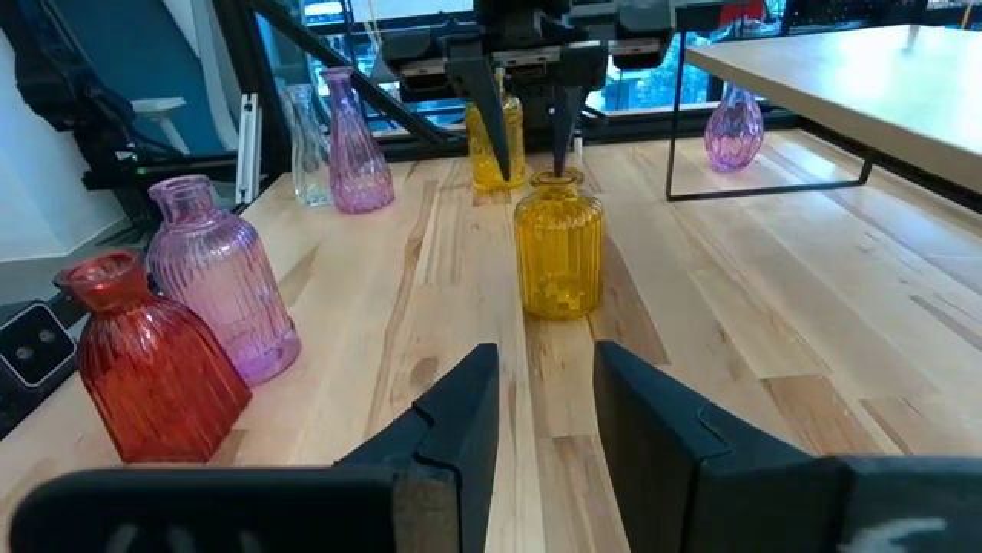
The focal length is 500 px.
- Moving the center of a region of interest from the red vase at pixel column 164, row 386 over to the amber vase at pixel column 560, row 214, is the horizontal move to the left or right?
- right
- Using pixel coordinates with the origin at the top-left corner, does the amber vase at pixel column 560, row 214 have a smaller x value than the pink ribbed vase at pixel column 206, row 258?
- no
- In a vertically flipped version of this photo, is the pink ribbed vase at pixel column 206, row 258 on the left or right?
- left
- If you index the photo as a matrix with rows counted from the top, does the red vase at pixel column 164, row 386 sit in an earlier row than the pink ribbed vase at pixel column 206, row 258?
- no
